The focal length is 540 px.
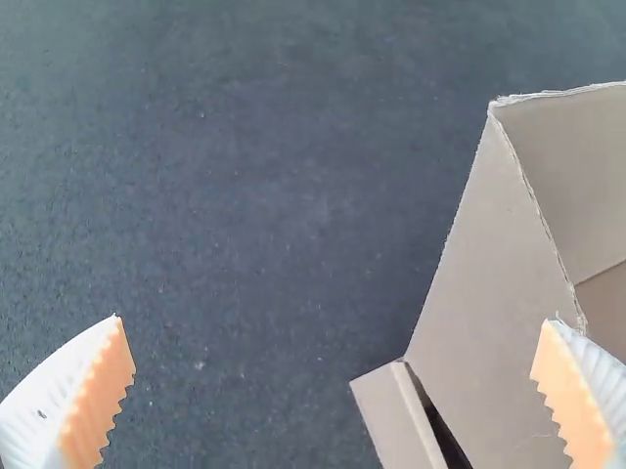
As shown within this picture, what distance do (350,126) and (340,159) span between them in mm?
28

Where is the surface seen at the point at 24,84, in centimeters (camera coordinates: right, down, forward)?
(-23.2, -11.9, 31.8)

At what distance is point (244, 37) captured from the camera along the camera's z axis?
0.369 m

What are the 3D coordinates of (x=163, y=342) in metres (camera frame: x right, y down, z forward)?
(-0.095, 0.054, 0.280)

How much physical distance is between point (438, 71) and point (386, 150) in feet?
0.305

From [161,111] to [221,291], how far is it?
0.426ft

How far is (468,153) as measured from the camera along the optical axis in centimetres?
36.9

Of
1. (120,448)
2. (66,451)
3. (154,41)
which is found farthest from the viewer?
(154,41)

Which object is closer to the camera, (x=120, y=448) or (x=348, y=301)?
(x=120, y=448)

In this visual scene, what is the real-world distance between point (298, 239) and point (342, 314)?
0.051m

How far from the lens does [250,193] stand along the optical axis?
32.3 cm

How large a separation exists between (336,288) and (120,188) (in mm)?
146

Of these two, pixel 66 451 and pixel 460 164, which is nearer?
pixel 66 451

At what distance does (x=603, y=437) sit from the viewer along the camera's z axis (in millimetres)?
85

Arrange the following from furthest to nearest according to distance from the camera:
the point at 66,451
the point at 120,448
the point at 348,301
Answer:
1. the point at 348,301
2. the point at 120,448
3. the point at 66,451

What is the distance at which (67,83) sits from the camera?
12.83 inches

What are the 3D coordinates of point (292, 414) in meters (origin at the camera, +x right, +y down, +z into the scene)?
(-0.024, 0.093, 0.280)

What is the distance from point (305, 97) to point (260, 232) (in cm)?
10.5

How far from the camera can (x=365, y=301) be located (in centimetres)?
31.3

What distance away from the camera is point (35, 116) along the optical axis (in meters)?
0.311

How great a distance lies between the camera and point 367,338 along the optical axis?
0.305 meters

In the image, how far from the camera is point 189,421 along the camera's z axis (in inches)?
10.50

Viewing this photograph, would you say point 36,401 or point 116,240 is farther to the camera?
point 116,240
